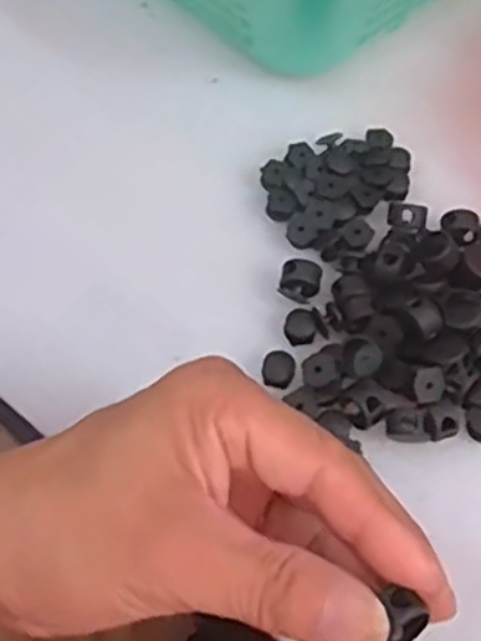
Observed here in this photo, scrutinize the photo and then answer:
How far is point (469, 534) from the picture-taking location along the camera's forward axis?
0.319 meters

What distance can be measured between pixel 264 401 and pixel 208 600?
0.054 meters

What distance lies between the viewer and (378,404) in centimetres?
32.4

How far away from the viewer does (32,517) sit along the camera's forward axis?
0.236 metres

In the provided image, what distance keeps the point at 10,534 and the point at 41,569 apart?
12 millimetres

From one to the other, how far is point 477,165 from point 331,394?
0.140 meters

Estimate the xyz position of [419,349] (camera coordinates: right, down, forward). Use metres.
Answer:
(0.069, 0.011, 0.329)

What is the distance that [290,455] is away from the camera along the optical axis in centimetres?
24.5

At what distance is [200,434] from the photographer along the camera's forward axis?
0.247m

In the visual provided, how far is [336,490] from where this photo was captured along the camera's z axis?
0.242 meters

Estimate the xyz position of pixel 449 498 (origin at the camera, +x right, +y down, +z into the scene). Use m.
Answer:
(0.078, 0.065, 0.324)

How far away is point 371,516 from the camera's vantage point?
0.240m

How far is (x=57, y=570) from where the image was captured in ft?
0.761

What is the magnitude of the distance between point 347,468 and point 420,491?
0.090 meters

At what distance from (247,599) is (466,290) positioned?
0.158 m

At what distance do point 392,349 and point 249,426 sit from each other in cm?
10.4

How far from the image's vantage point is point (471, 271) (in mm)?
343

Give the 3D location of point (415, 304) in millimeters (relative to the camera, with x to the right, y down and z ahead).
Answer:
(68, -6, 328)
